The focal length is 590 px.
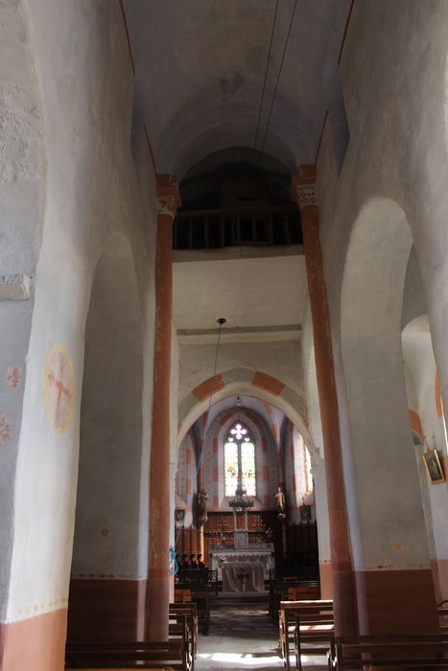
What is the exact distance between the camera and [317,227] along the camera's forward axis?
8836 mm

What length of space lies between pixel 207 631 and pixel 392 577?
5687 millimetres

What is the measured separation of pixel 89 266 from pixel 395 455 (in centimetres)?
428

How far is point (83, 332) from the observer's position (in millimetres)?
4777

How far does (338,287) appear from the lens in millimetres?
7559

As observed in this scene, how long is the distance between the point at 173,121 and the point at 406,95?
5.43 m

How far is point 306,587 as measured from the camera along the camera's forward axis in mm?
12148

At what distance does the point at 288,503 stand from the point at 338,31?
1744cm

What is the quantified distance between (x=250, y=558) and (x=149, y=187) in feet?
43.9

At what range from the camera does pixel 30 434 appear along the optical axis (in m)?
3.59

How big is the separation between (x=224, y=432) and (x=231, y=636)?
12969 mm

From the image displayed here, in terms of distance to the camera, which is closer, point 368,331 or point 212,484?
point 368,331

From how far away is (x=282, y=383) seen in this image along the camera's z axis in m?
13.0

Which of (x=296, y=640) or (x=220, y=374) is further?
(x=220, y=374)

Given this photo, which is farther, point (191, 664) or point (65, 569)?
point (191, 664)

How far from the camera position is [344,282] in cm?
721

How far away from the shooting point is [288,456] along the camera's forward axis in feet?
72.1

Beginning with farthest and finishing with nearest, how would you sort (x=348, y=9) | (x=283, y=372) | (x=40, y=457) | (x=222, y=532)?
1. (x=222, y=532)
2. (x=283, y=372)
3. (x=348, y=9)
4. (x=40, y=457)

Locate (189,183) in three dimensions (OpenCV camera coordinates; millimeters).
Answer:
(-720, -3171, 12211)

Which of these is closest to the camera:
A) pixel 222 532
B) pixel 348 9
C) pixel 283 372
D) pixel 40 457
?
pixel 40 457

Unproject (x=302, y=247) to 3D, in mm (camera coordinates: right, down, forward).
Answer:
(1351, -1507, 10055)

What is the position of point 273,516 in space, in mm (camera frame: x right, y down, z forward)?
(1876, 6800, 22016)

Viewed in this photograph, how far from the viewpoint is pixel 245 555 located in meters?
18.0
